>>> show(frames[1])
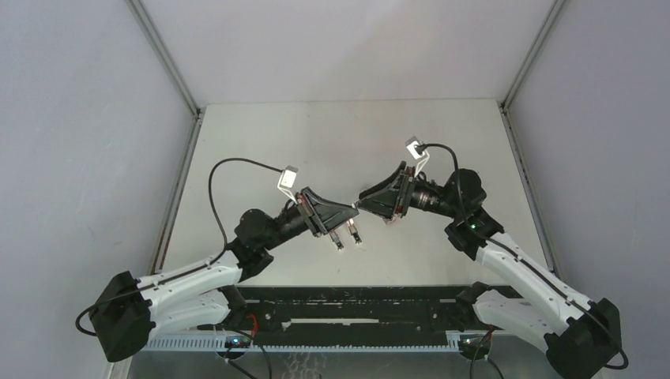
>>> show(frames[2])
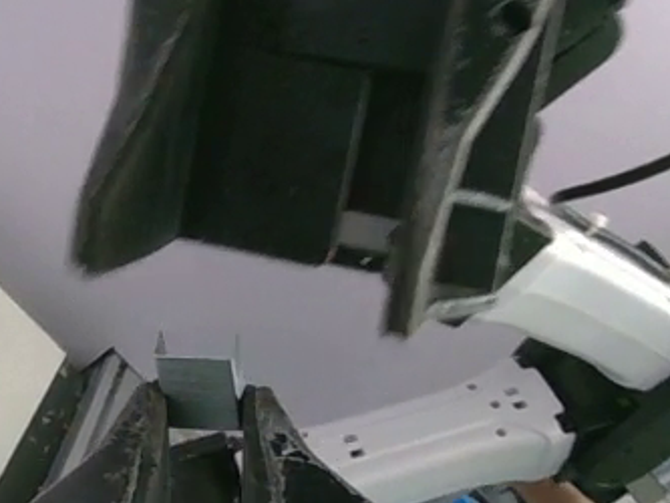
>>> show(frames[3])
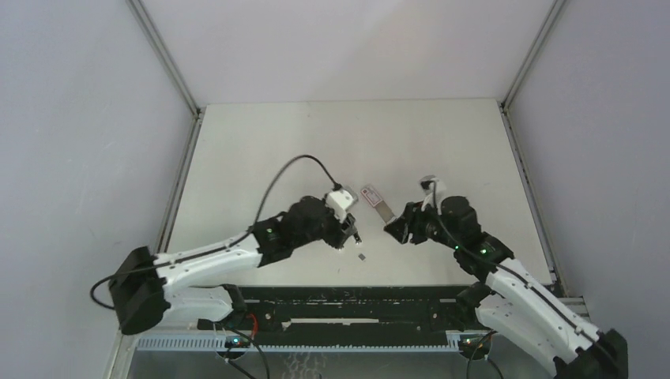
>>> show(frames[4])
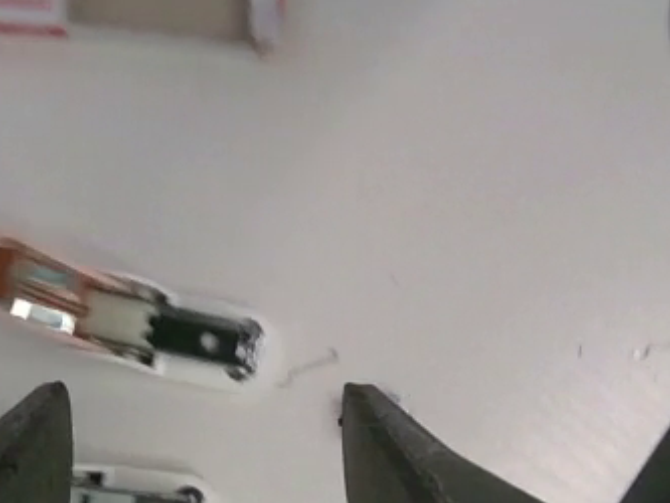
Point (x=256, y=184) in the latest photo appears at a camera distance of 28.9 cm.
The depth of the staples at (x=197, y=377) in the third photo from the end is 12.8 cm.
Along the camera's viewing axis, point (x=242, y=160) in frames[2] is 21.3 cm out.
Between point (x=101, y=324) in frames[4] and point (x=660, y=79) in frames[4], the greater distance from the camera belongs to point (x=660, y=79) in frames[4].
